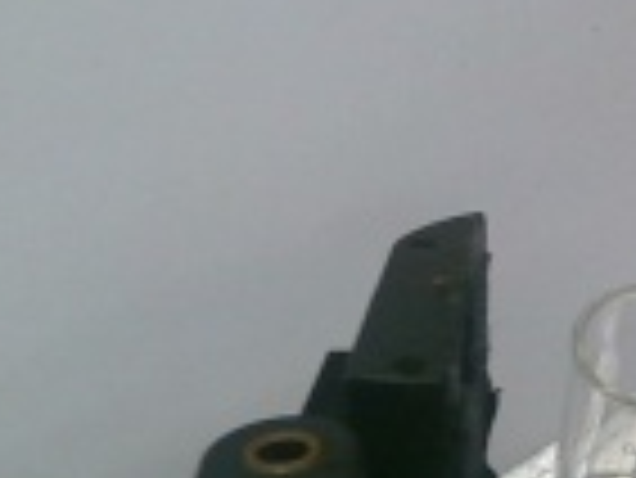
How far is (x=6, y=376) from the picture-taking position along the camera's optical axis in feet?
0.753

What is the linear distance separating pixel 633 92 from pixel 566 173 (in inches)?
1.70

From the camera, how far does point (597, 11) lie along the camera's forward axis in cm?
31.3

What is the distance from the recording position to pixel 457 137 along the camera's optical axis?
275 mm

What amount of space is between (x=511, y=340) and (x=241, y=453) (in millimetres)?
163

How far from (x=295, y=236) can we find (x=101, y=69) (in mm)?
84

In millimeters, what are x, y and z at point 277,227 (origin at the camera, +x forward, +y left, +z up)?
(255, 9, 3)

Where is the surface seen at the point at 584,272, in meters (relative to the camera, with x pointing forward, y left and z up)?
(0.242, -0.068, -0.009)

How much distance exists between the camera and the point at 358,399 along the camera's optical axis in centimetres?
7.7

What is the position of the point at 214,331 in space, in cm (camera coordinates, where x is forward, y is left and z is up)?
(23.5, 2.2, -2.2)

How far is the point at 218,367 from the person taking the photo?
8.97 inches

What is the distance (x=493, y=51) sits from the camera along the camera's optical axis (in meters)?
0.300

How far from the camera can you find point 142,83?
0.293m

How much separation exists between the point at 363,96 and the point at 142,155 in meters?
0.063

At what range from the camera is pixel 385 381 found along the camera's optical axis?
7.6 centimetres

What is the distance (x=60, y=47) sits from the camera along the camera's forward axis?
0.304m

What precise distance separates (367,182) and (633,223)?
7.2 centimetres

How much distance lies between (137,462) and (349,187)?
91 mm
